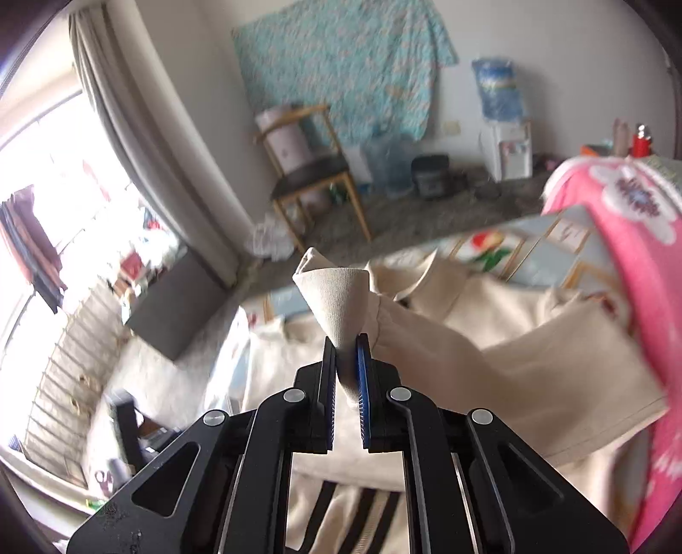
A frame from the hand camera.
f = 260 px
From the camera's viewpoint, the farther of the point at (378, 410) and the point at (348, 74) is the point at (348, 74).
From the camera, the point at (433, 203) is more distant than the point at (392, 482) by 1.19 m.
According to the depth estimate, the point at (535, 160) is 1.24 m from the camera.
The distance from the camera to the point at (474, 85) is 1.09 m.
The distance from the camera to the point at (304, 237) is 1.59 m.
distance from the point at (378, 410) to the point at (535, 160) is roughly 1.85 m
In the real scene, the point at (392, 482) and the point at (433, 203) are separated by 1.42 m, point to point.
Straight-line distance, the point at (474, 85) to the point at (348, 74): 0.76 m.
